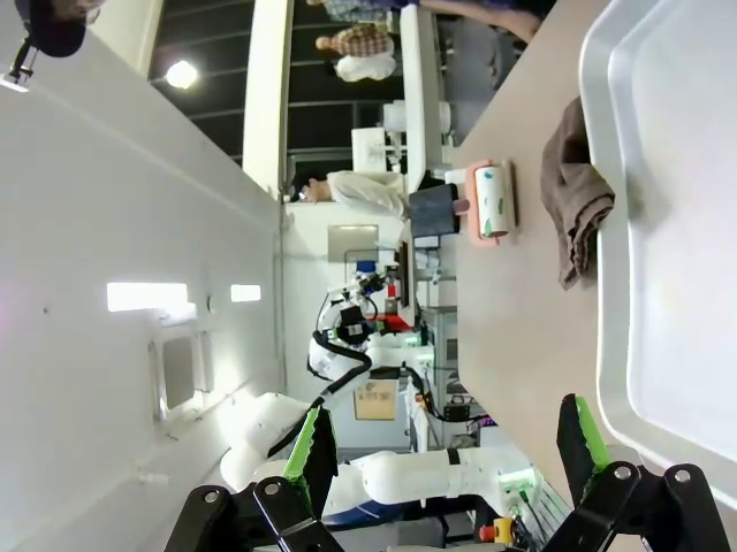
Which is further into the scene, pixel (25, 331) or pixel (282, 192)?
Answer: Pixel (282, 192)
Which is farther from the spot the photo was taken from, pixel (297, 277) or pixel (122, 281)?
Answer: Pixel (297, 277)
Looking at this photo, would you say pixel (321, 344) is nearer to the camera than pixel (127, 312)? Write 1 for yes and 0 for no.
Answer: 1
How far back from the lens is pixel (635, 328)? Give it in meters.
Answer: Around 0.30 m
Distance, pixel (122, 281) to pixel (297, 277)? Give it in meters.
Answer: Around 3.58 m
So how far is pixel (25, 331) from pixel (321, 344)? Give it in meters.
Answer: Around 1.52 m
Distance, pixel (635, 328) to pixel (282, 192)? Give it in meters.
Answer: Around 5.73 m
